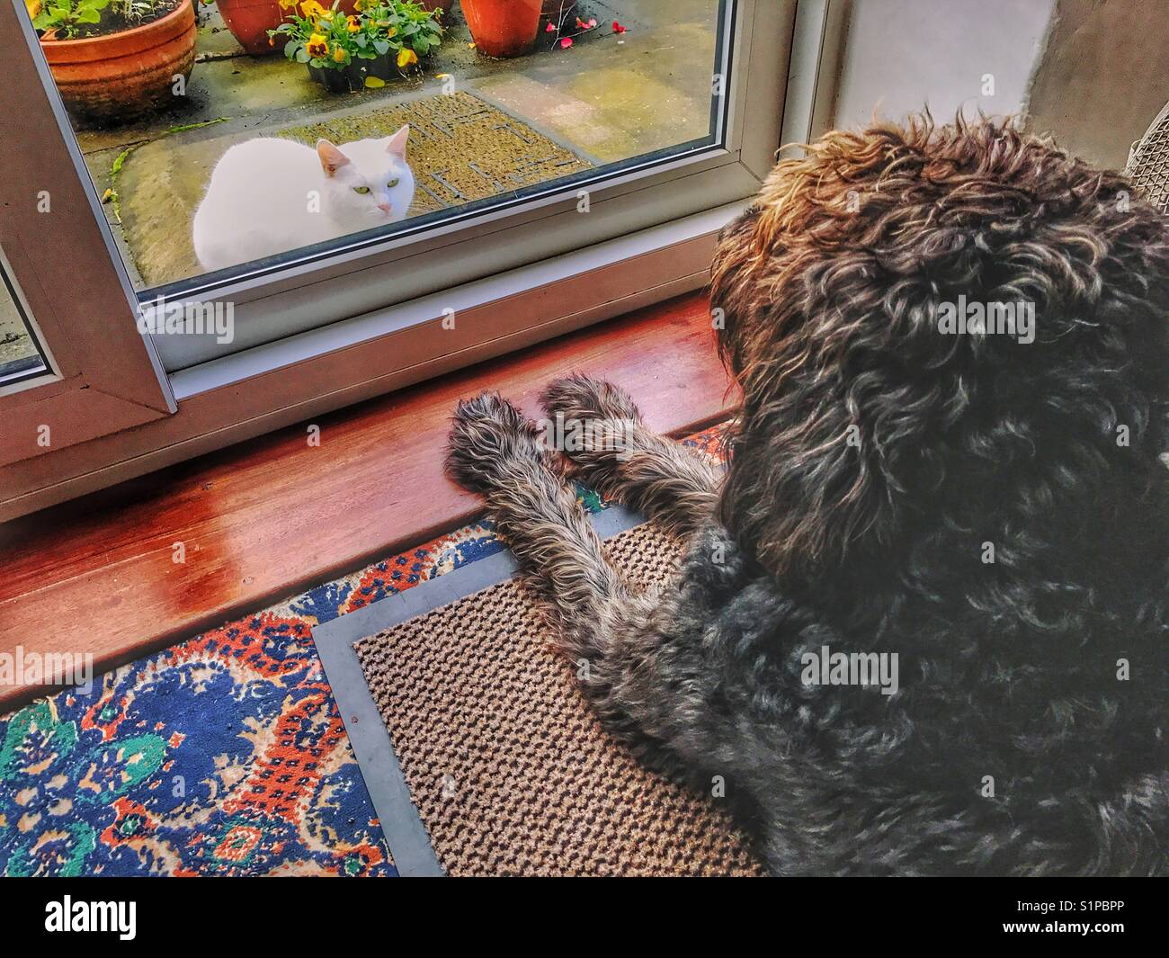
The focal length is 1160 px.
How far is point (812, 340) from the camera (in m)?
0.924
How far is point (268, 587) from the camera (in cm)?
138.8
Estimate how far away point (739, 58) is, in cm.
166.0
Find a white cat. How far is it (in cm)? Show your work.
Location: (298, 195)
Edge pixels: (193, 224), (408, 167)
Size in the image = √((408 − 193)² + (224 − 167)²) = 222 px
Physical size ≈ 30.7 cm
Distance = focal length × physical size ÷ size in the image = 1160 × 30.7 ÷ 222 = 160.4 cm
